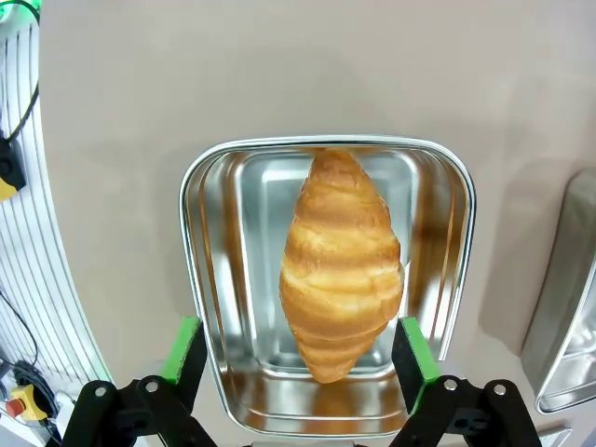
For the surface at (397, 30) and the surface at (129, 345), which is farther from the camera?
The surface at (129, 345)

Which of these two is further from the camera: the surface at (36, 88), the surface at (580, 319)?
The surface at (36, 88)

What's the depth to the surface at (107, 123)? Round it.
Approx. 19 cm

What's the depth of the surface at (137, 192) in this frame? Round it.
Approx. 20 cm

